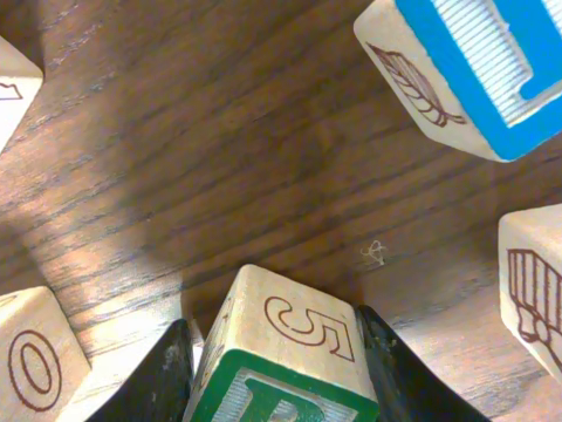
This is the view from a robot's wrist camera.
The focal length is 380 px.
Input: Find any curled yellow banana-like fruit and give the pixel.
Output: not in this picture
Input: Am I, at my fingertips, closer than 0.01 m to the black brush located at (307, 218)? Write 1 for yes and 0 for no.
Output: not in this picture
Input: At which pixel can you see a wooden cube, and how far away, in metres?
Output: (297, 334), 0.075 m
